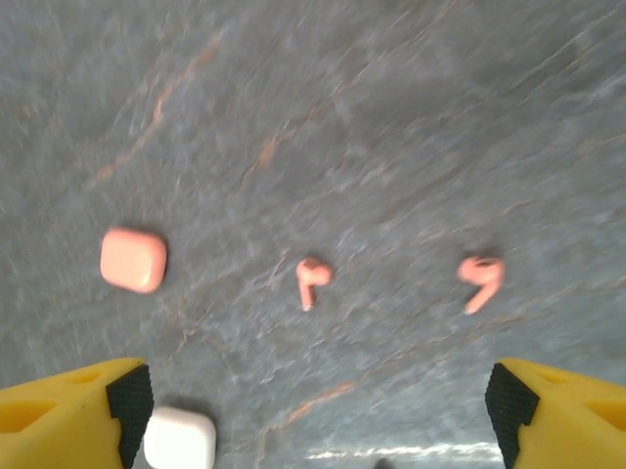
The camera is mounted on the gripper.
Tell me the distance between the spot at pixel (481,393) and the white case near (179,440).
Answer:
Around 20.8 centimeters
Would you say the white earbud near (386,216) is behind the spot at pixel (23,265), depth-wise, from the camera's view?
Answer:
White earbud not found
